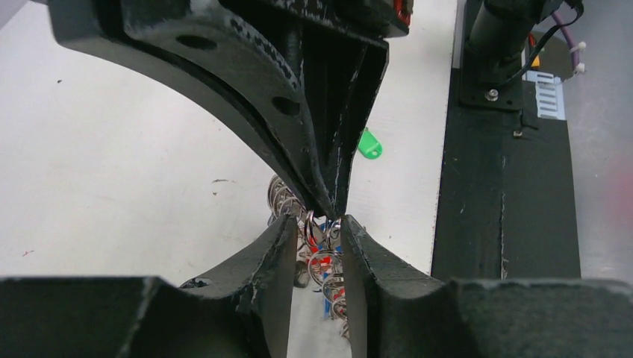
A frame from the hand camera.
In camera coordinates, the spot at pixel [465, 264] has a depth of 0.302 metres.
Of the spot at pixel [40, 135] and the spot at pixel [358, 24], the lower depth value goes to the spot at pixel [358, 24].
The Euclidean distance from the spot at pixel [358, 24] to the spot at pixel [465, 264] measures 0.259 metres.
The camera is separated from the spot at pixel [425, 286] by 0.066 metres.
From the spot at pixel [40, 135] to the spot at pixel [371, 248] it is 0.519 metres.
